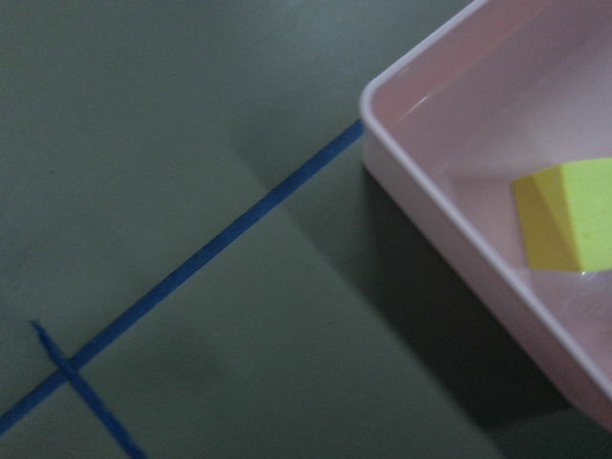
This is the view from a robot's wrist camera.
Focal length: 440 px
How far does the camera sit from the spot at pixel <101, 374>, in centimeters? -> about 29.5cm
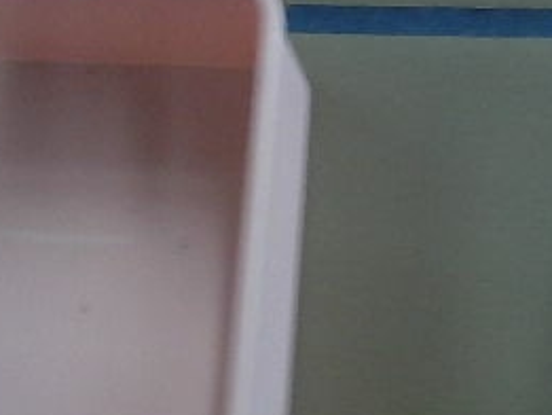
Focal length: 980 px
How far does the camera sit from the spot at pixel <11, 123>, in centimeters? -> about 35.6cm
